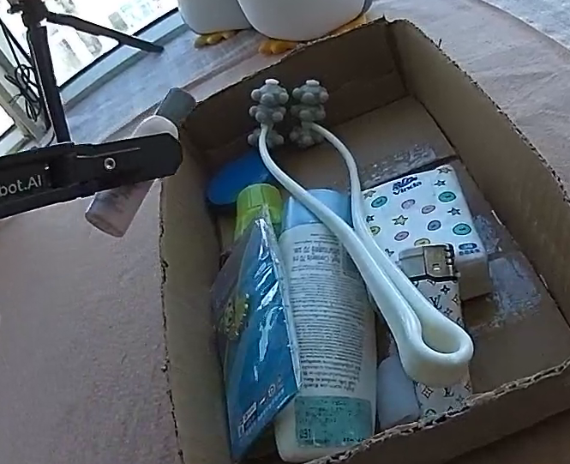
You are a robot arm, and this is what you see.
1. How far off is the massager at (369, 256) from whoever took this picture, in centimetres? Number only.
22.2
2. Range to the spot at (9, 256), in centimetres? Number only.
49.6
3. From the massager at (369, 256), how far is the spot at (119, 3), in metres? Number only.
0.592
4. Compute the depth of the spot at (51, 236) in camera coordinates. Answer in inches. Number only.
18.6
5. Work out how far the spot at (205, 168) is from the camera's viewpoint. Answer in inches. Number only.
14.7
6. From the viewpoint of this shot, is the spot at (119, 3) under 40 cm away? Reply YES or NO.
NO
